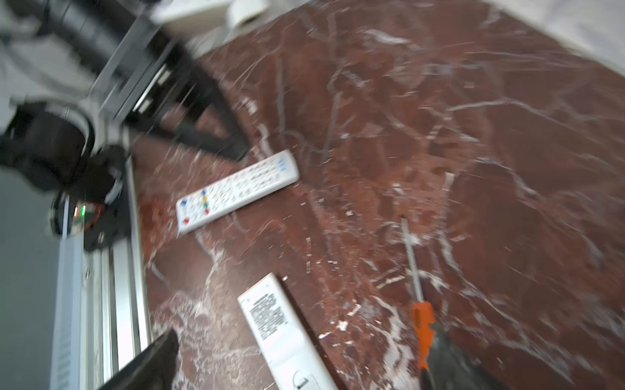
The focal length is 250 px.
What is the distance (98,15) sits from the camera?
0.566 ft

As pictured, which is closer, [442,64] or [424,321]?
[424,321]

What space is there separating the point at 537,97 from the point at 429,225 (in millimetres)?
248

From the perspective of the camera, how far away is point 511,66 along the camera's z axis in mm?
410

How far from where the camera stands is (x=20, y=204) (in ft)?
1.40

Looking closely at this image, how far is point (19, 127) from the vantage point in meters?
0.28

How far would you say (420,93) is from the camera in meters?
0.41

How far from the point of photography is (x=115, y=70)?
6.26 inches

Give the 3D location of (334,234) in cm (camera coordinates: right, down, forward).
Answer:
(2.7, 4.9, 32.3)

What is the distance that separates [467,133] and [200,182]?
1.320 feet

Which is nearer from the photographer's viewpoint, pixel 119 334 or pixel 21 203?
pixel 119 334

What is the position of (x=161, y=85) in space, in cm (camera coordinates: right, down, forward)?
(-9.9, -6.7, 16.1)

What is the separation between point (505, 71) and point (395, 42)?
0.18m

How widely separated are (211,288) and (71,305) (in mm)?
205

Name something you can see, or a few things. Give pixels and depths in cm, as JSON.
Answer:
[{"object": "orange-handled screwdriver", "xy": [422, 316], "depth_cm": 25.0}]

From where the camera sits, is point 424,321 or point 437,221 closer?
point 424,321

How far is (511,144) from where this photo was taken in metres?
0.35

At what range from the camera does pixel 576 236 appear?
28.6 cm
